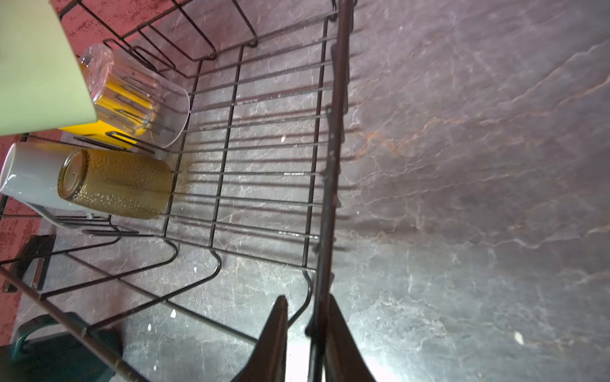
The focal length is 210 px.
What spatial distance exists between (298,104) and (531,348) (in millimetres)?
253

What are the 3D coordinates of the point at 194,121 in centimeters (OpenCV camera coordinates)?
(-15.5, -8.8, 31.1)

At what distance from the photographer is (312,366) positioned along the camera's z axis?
0.245 ft

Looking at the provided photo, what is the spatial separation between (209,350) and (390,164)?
10.17 inches

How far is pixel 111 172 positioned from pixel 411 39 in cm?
31.2

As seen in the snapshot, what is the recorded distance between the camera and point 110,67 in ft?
0.689

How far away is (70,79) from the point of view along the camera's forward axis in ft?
0.363

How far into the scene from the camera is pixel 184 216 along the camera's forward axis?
282mm

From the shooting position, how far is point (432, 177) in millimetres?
170

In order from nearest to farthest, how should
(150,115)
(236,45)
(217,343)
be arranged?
(217,343) → (150,115) → (236,45)

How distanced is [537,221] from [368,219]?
4.17 inches

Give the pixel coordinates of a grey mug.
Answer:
[30, 179]

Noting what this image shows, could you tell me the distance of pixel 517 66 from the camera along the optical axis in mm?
158

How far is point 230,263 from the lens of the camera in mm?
240

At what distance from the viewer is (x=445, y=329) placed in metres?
0.149

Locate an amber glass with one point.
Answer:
(119, 183)

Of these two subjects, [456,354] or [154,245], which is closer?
[456,354]

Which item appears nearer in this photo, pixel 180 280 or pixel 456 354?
pixel 456 354

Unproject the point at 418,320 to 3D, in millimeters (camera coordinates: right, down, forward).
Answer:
(86, 91, 157)
